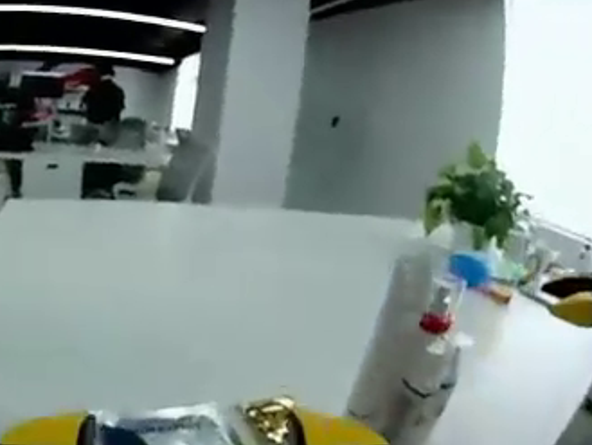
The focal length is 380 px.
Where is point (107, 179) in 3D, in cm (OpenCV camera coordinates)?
(-128.2, -31.4, 238.7)

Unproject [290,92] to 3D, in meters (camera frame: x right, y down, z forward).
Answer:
(-0.008, -1.129, 3.235)

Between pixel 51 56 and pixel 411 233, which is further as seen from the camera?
pixel 51 56

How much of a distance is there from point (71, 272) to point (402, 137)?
3.012m

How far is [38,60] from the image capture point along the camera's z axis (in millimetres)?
3923

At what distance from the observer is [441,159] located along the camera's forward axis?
9.294 feet

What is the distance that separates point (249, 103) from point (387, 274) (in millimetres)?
2483

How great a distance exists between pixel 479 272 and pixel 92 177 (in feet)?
7.647

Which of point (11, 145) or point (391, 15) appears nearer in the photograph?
point (11, 145)

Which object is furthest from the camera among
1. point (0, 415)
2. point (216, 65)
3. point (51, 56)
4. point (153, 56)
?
point (153, 56)

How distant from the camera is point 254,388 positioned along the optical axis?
0.378 meters

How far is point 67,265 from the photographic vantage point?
1.841 feet

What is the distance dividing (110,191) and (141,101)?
296.4 centimetres

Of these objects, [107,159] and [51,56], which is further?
[51,56]

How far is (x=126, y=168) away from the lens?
2554 mm

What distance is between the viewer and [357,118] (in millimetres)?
3523

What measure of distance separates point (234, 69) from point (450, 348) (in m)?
3.001

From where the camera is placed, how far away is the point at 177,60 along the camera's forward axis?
4.905 metres

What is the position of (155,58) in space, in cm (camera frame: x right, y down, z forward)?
(-183.9, -233.5, 474.9)

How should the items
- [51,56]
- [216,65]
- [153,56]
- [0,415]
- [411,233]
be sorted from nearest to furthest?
[0,415] < [411,233] < [216,65] < [51,56] < [153,56]

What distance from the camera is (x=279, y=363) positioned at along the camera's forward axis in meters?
0.438

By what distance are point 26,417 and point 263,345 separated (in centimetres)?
29.8

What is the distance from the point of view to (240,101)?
299.9 cm
